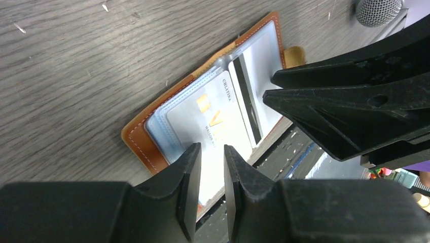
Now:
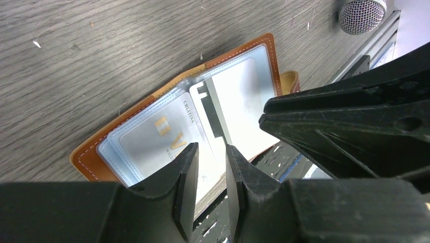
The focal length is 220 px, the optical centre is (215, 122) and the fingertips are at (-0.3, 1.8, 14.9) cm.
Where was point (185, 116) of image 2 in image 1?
[223, 94]
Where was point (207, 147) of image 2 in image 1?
[241, 123]
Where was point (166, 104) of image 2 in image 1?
[207, 82]
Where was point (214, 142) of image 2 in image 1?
[247, 119]
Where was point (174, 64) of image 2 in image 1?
[216, 40]
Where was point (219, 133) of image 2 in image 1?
[251, 111]
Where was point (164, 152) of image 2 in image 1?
[204, 128]
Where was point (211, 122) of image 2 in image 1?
[245, 101]
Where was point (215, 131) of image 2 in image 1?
[248, 109]
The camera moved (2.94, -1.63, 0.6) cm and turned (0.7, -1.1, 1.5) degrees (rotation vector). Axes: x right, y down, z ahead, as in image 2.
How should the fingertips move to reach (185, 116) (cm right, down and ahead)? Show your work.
Same point in image 1: (223, 94)
Lens distortion: small
Without the rotation = (223, 94) rotated by (-0.7, 1.1, -1.5) degrees = (227, 96)
Disparity in x = 227 - 185 = 42 px
Pixels from centre = 227 - 215 = 12 px
Depth = (focal length * move right - pixels from centre * move ahead) / disparity = (220 * 2.94 - 12 * 0.6) / 42 = (646.8 - 7.2) / 42 = 639.6 / 42 = 15.2 cm
Right of the camera = (x - centre x) * depth / focal length = (185 - 215) * 15.2 / 220 = -2.1 cm
Down from the camera = (y - centre y) * depth / focal length = (116 - 122) * 15.2 / 220 = -0.4 cm
Offset = (right, down, depth) - fingertips = (-2.1, -0.4, 15.2) - (-0.3, 1.8, 14.9) = (-1.8, -2.2, 0.3) cm
Between the fingers? no
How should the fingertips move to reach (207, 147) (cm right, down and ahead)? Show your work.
Same point in image 1: (241, 123)
Lens distortion: small
Without the rotation = (241, 123) rotated by (-0.7, 1.1, -1.5) degrees = (245, 125)
Disparity in x = 245 - 207 = 38 px
Pixels from centre = 245 - 215 = 30 px
Depth = (focal length * move right - pixels from centre * move ahead) / disparity = (220 * 2.94 - 30 * 0.6) / 38 = (646.8 - 18) / 38 = 628.8 / 38 = 16.5 cm
Right of the camera = (x - centre x) * depth / focal length = (207 - 215) * 16.5 / 220 = -0.6 cm
Down from the camera = (y - centre y) * depth / focal length = (147 - 122) * 16.5 / 220 = 1.9 cm
Offset = (right, down, depth) - fingertips = (-0.6, 1.9, 16.5) - (-0.3, 1.8, 14.9) = (-0.3, 0.1, 1.6) cm
Between the fingers? maybe
